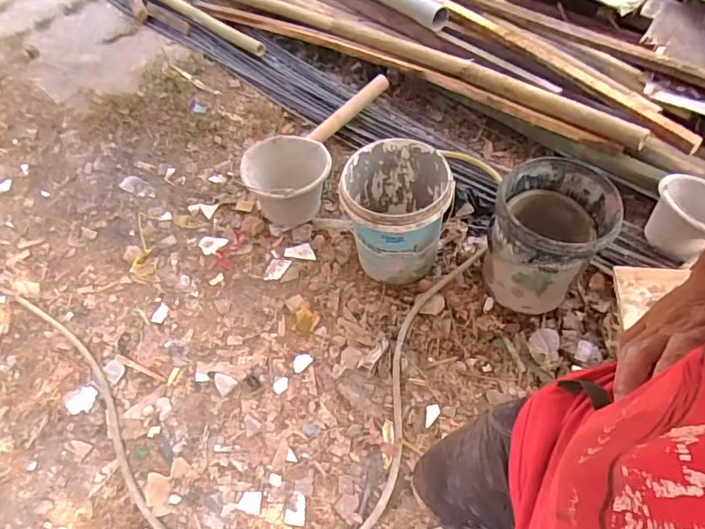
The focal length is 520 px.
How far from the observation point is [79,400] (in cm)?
145.9

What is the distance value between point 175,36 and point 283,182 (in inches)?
40.67

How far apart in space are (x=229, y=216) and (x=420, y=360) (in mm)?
839

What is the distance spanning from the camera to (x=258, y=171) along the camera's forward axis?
1.735 metres

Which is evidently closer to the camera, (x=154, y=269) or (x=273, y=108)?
(x=154, y=269)

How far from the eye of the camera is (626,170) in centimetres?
167.6

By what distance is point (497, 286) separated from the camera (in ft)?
4.981

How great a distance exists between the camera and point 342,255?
170.0 centimetres

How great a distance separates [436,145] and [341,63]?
0.564 metres

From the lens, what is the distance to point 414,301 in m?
1.560

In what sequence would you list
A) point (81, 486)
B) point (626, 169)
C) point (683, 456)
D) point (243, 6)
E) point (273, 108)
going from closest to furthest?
point (683, 456), point (81, 486), point (626, 169), point (273, 108), point (243, 6)

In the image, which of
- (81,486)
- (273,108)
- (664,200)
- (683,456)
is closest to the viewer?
(683,456)

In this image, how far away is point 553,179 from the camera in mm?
1441

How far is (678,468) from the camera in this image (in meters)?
0.269

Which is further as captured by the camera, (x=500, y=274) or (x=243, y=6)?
(x=243, y=6)

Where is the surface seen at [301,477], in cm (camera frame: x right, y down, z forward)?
(-13.0, 54.3, 132.2)

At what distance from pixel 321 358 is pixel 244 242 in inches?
19.80

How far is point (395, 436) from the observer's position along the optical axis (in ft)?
4.468

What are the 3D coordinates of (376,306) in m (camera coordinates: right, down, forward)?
(0.073, 0.127, 1.570)

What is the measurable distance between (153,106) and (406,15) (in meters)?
1.068

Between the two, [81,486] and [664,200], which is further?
[664,200]

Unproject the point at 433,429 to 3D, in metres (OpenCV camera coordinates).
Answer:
(0.215, 0.437, 1.374)

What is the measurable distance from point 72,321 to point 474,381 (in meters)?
1.226
